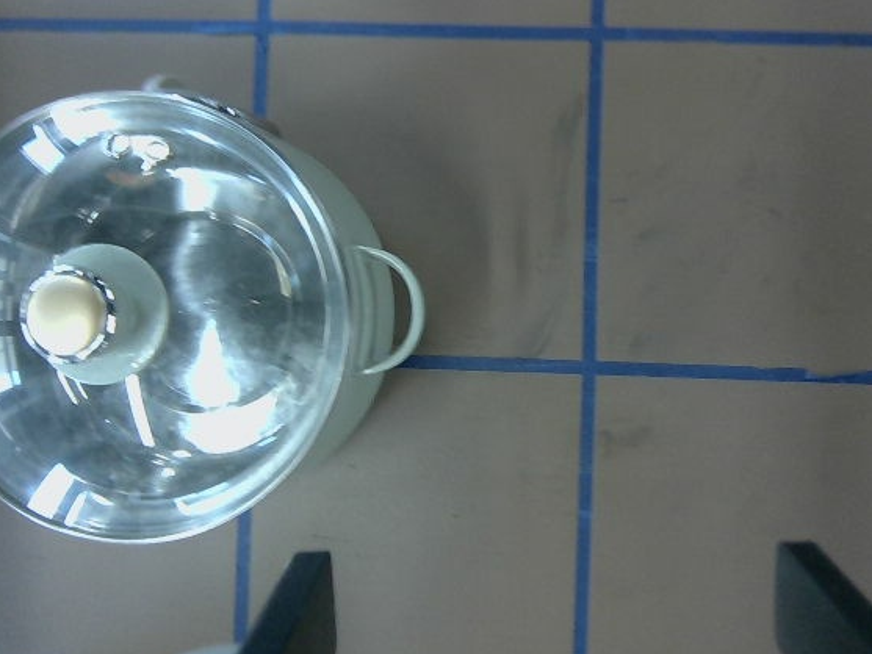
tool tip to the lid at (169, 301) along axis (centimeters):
24.1
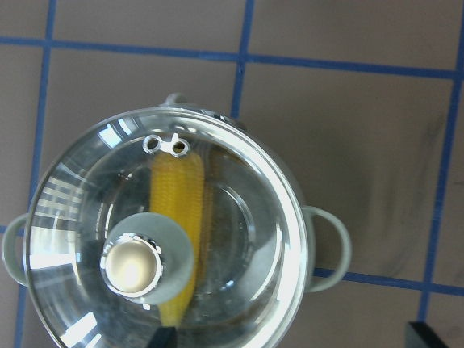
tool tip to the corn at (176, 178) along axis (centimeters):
17.6
